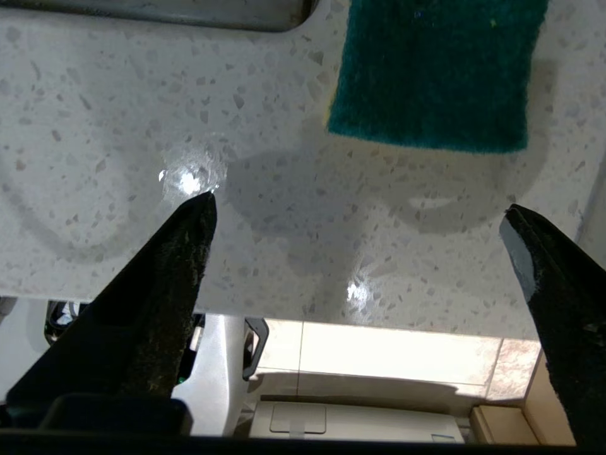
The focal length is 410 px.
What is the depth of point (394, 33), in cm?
11.2
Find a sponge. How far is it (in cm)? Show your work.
Pixel: (435, 76)
Opposite edges: (341, 59), (529, 78)
Size in pixels = √((529 - 341)² + (78 - 59)²) = 189 px
Actual size ≈ 5.7 cm
Depth = focal length · actual size / size in pixels = 410 · 5.7 / 189 = 12.4 cm
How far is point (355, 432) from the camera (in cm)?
109.7
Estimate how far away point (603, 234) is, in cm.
13.5
